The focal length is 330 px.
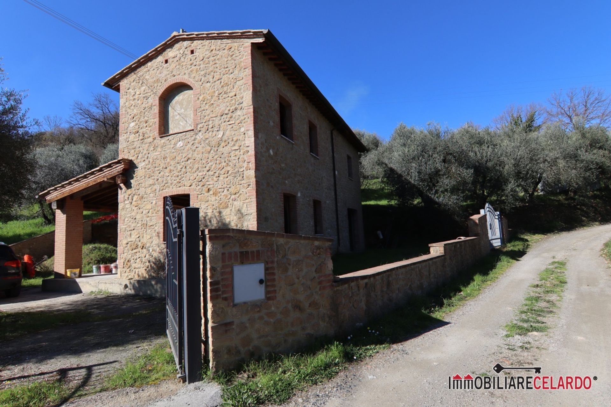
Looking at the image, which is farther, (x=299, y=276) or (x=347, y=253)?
(x=347, y=253)

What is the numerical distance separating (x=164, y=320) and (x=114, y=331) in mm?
778

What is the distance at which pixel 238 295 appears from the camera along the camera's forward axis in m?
3.44

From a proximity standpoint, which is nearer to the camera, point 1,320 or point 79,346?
point 79,346

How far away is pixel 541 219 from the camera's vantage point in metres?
19.1

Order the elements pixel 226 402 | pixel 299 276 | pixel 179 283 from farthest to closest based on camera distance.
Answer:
1. pixel 299 276
2. pixel 179 283
3. pixel 226 402

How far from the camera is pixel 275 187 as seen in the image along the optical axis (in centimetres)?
898

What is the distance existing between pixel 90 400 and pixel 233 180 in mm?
5804

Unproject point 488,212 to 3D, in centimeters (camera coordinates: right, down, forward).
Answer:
(698, 33, 1277)

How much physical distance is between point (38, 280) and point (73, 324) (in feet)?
29.4

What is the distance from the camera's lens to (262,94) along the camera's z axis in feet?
29.1

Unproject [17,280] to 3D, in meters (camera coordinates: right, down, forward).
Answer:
(-7.81, 2.09, 9.08)

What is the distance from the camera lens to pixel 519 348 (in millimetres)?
4129

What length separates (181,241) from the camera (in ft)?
11.2

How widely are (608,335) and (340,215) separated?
9.66 metres

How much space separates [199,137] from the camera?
29.4 feet

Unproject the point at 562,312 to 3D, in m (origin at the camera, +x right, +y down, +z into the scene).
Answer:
(4.29, 1.83, 5.59)

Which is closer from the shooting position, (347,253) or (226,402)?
(226,402)

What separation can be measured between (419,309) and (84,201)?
1120 centimetres

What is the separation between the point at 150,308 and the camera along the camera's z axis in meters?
6.97

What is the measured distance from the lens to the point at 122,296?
8.70 m

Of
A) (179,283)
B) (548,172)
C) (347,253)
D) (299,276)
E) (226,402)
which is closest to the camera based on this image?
(226,402)

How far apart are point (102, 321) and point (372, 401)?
17.3 ft
